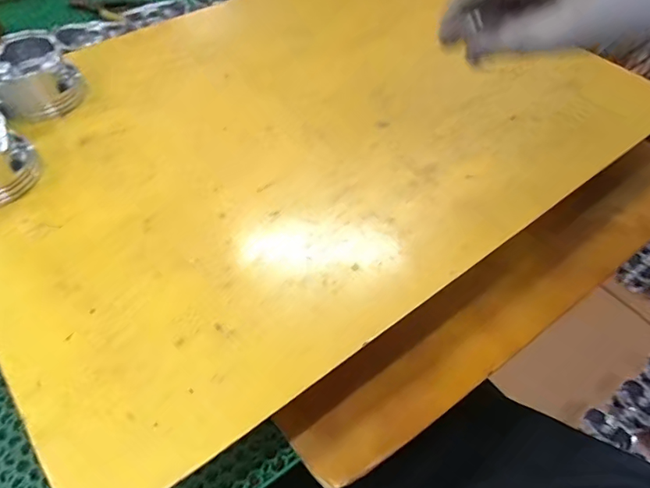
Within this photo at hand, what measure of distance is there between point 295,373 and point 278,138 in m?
0.244

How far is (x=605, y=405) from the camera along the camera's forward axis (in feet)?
2.916

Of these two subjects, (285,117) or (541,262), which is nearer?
(541,262)

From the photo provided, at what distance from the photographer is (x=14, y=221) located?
41.2 centimetres

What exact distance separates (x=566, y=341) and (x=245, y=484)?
0.822m

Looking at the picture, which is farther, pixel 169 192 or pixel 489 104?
pixel 489 104

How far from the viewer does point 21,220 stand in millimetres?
412

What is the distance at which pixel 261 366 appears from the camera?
1.084 ft

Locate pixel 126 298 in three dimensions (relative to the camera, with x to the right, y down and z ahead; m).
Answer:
(-0.147, 0.040, 0.359)

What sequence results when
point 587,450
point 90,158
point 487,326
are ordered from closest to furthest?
point 487,326 → point 90,158 → point 587,450

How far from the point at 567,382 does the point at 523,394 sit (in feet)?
0.286

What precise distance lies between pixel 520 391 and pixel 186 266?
77.4 centimetres

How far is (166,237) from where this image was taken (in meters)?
0.395

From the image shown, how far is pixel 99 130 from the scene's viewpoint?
0.482m

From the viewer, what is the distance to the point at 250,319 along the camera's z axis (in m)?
0.349

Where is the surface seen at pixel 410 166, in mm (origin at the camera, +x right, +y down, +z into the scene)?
(78, -71, 449)

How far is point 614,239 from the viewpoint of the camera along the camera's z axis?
466 millimetres

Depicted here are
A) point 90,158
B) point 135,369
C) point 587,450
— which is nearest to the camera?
point 135,369

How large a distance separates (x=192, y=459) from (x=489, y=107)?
1.363 ft

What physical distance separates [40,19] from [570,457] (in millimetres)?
927

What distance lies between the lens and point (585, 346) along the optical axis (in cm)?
94.7

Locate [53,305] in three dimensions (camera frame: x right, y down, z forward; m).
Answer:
(-0.200, 0.045, 0.356)

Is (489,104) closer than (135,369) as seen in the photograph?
No
